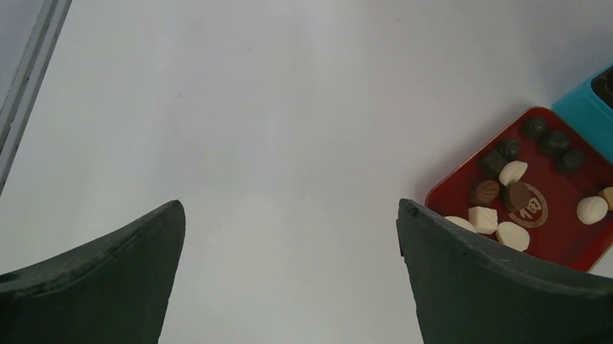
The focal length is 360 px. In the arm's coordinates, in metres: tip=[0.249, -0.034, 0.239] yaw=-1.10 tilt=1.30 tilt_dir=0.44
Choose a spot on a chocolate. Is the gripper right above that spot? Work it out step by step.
Chocolate: pixel (484, 193)
Spot straight below the gripper: (270, 277)
Offset right in the picture ≈ 0.238 m
Offset up in the picture ≈ 0.089 m
Picture right, in the arm's axes = (cos(yaw), sin(yaw)) = (cos(-1.10), sin(-1.10)) = (0.454, -0.891)
Picture up, in the arm's axes = (-sin(yaw), cos(yaw)) = (0.891, 0.454)
Move = offset right × picture right + offset up × picture up = 0.238 × (0.454, -0.891) + 0.089 × (0.891, 0.454) = (0.187, -0.172) m
New position = tip + move = (0.249, -0.034) + (0.187, -0.172) = (0.436, -0.206) m
Distance to move = √(0.187² + (-0.172)²) = 0.254 m
Lined up (within 0.02 m)? 0.254 ≥ 0.02, so no
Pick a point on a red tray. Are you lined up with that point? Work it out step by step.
Red tray: pixel (571, 243)
Spot straight below the gripper: (270, 277)
Offset right in the picture ≈ 0.341 m
Offset up in the picture ≈ 0.036 m
Picture right, in the arm's axes = (cos(yaw), sin(yaw)) = (cos(-1.10), sin(-1.10)) = (0.454, -0.891)
Picture up, in the arm's axes = (-sin(yaw), cos(yaw)) = (0.891, 0.454)
Move = offset right × picture right + offset up × picture up = 0.341 × (0.454, -0.891) + 0.036 × (0.891, 0.454) = (0.187, -0.287) m
New position = tip + move = (0.249, -0.034) + (0.187, -0.287) = (0.436, -0.321) m
Distance to move = √(0.187² + (-0.287)²) = 0.343 m
Lined up (within 0.02 m)? 0.343 ≥ 0.02, so no
